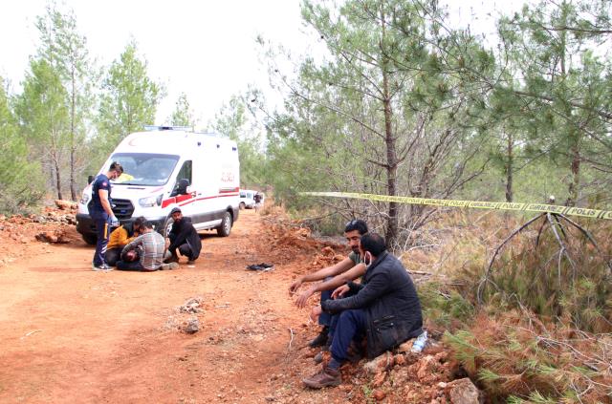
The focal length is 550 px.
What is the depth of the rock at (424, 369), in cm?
406.6
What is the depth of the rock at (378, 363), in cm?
438.3
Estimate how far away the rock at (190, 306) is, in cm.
701.2
